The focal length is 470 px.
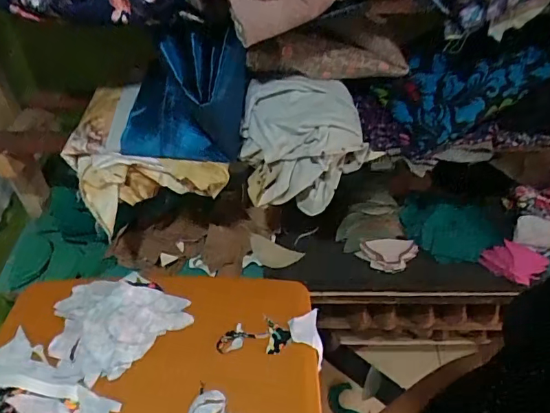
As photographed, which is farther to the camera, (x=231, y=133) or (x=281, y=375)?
(x=231, y=133)

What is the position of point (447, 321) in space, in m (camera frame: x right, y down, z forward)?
(0.393, 0.263, 1.079)

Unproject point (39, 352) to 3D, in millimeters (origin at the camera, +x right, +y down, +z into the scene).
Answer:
(-342, 211, 687)

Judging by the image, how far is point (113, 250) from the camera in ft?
3.036

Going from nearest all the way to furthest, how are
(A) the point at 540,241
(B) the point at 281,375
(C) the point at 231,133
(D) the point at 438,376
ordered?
(D) the point at 438,376, (B) the point at 281,375, (C) the point at 231,133, (A) the point at 540,241

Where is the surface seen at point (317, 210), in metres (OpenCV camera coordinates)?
(0.069, 0.007, 0.770)

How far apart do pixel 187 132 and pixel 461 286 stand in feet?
1.897

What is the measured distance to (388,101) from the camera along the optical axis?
757 mm

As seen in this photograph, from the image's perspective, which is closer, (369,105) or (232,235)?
(369,105)

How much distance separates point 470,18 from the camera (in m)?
0.610

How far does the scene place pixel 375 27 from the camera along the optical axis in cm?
70.3

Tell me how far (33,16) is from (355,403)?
123.4 centimetres

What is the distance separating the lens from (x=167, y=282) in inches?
30.66

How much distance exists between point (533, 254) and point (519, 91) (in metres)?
0.357

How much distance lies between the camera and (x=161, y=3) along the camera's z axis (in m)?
0.612

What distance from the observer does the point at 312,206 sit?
0.765 m

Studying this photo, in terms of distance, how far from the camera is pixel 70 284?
0.777 meters

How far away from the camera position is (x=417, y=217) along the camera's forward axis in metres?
0.975

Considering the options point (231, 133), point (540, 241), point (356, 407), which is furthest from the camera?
point (356, 407)

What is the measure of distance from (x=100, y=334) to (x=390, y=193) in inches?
24.37

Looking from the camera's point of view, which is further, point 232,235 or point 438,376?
point 232,235

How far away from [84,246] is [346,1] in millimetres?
692

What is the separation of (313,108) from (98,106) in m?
0.348
